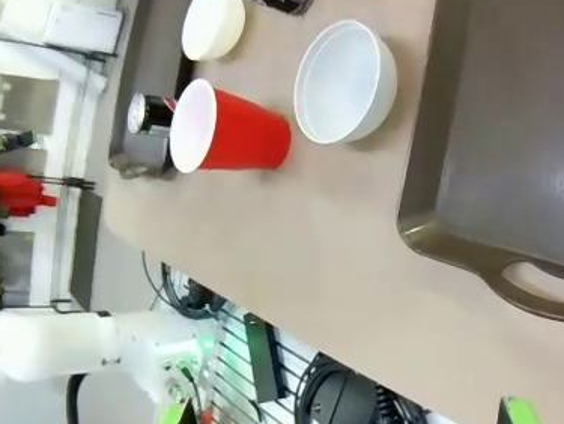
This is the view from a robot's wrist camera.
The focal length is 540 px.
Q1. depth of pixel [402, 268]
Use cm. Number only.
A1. 45.8

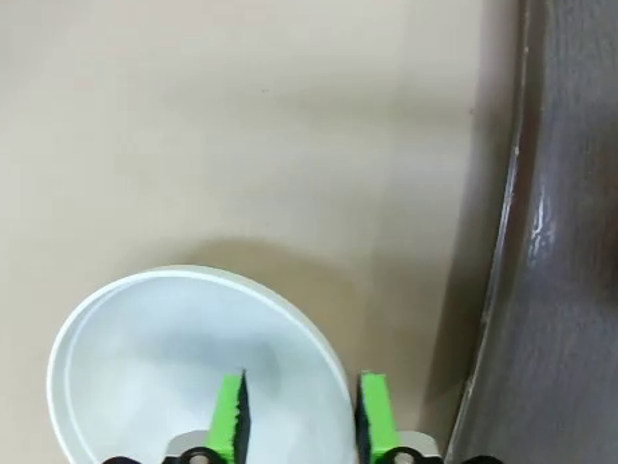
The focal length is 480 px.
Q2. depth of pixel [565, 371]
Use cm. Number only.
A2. 18.0

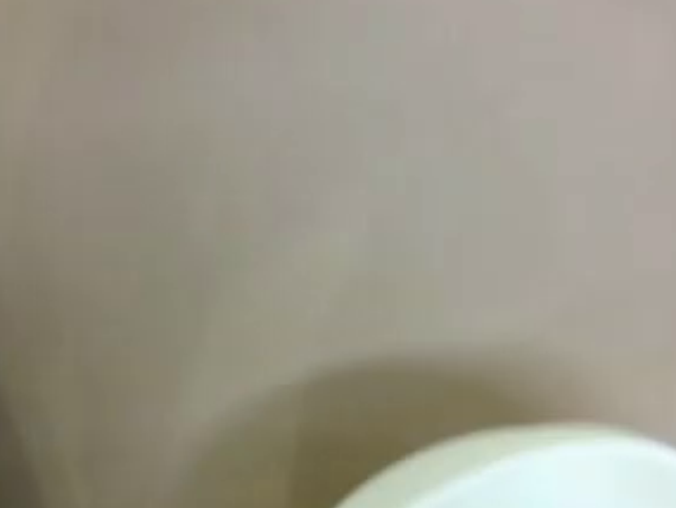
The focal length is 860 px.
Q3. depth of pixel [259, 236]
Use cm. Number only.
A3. 16.3

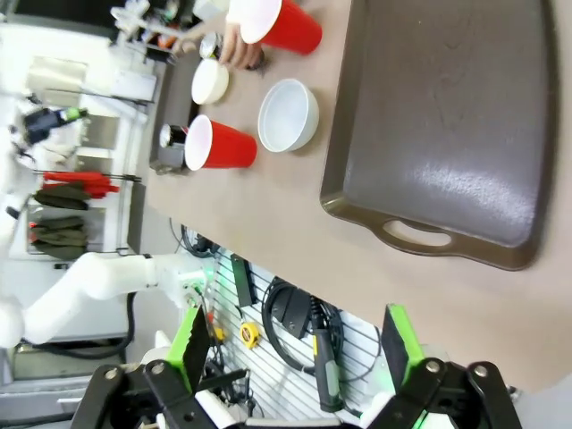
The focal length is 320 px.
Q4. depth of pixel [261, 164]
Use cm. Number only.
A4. 58.3

